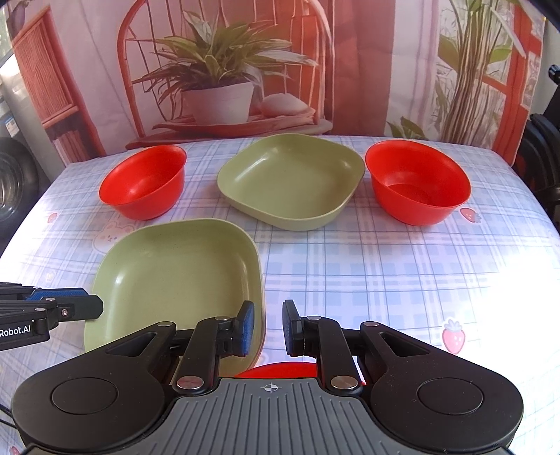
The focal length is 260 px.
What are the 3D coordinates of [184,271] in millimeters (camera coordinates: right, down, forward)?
(-66, 22, 200)

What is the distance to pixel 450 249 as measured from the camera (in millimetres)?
225

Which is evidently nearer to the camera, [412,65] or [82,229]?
[82,229]

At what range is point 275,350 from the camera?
191 millimetres

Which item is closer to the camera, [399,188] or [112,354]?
[112,354]

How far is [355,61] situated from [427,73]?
150 mm

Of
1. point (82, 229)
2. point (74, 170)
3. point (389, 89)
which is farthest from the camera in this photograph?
point (74, 170)

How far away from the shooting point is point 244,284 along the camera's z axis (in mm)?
180

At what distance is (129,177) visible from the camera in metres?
0.315

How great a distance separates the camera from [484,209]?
0.825ft

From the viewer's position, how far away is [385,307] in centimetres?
20.0

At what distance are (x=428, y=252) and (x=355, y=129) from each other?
37.0 cm

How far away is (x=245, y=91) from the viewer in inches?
17.39

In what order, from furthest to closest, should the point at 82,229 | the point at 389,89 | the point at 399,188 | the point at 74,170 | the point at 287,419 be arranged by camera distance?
the point at 74,170, the point at 389,89, the point at 82,229, the point at 399,188, the point at 287,419

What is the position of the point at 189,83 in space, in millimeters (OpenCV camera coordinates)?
(-153, -309, 425)

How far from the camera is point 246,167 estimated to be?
0.314 meters

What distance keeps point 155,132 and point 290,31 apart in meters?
0.364

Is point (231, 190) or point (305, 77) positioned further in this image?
point (305, 77)

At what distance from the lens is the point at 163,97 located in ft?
1.467

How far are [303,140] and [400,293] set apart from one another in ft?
0.738

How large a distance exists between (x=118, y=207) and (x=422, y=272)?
318mm

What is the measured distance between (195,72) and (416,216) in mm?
448

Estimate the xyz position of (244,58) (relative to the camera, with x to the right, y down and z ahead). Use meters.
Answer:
(-0.043, -0.333, 0.386)
